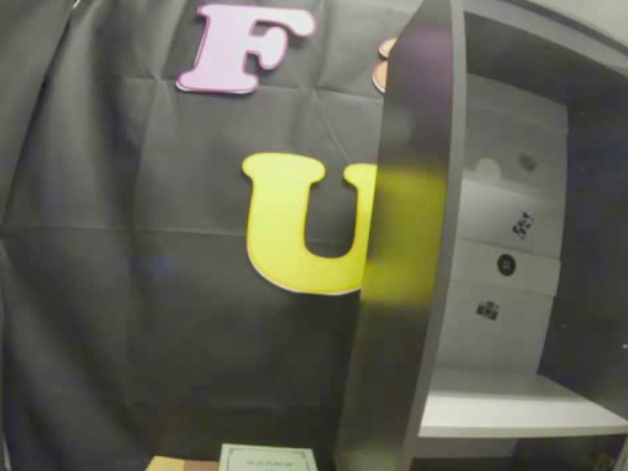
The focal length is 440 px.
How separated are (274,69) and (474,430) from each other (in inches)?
39.03

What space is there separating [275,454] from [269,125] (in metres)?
0.828

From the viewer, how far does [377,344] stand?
61.4 centimetres

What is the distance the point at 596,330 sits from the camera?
0.635 metres

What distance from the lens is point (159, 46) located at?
984 millimetres

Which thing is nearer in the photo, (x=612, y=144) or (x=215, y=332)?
(x=612, y=144)

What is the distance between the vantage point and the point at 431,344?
431 millimetres

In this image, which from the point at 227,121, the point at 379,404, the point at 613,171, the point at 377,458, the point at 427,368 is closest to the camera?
the point at 427,368

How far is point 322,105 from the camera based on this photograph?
3.355ft

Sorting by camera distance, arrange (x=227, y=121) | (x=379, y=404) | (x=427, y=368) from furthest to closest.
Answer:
1. (x=227, y=121)
2. (x=379, y=404)
3. (x=427, y=368)

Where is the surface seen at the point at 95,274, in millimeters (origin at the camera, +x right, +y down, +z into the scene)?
(-491, 77, 879)

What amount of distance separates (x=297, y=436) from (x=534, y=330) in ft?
2.013

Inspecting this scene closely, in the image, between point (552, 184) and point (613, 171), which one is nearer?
point (613, 171)

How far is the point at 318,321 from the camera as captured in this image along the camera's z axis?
92.7 centimetres

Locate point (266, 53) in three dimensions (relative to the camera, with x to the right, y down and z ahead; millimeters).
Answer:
(-113, -553, 1029)

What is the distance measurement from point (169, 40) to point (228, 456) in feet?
3.738

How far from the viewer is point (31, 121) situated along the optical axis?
886 mm

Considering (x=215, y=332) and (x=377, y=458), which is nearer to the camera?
(x=377, y=458)

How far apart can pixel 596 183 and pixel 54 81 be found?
125.5 cm

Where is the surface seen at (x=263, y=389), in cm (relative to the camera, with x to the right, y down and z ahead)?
(-11.4, 39.3, 90.4)

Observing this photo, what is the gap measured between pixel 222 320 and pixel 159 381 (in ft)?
0.733

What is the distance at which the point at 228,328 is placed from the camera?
906 mm

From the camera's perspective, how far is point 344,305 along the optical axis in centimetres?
93.4
